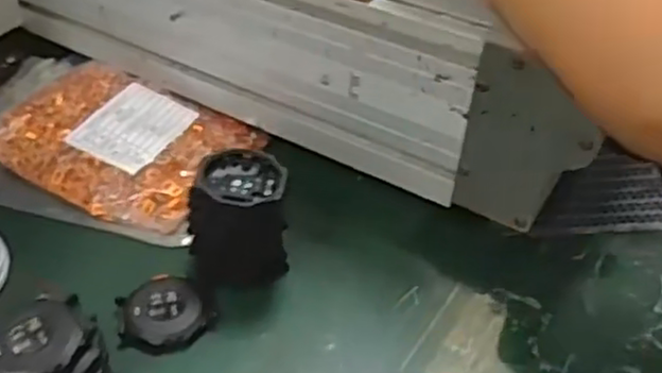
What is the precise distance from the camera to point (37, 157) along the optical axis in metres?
0.491

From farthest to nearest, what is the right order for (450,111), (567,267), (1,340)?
(567,267) → (450,111) → (1,340)

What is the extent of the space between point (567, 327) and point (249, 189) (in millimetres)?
198

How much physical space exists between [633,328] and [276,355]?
0.205 meters

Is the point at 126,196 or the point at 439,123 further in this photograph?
the point at 126,196

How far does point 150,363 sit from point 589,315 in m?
0.254

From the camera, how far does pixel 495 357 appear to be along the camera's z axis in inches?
16.23

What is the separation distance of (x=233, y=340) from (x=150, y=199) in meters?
0.122

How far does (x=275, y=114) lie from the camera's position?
20.16 inches

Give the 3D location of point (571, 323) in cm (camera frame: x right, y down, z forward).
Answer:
(13.7, 7.8, 43.4)

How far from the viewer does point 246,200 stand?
0.405 metres

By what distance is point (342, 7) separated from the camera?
1.402 ft

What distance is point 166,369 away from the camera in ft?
1.287

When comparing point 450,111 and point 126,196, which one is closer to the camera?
point 450,111

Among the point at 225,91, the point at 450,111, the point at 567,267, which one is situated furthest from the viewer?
the point at 225,91

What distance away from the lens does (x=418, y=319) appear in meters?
0.430

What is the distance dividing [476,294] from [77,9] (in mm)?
368

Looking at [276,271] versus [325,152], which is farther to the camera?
[325,152]

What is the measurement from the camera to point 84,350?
1.130ft

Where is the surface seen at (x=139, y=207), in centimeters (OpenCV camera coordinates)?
(-12.7, 1.4, 47.4)

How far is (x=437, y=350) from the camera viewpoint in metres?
0.414

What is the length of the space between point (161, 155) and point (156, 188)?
0.026 meters

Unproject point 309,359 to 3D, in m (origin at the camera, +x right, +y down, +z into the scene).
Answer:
(-0.013, 0.095, 0.406)
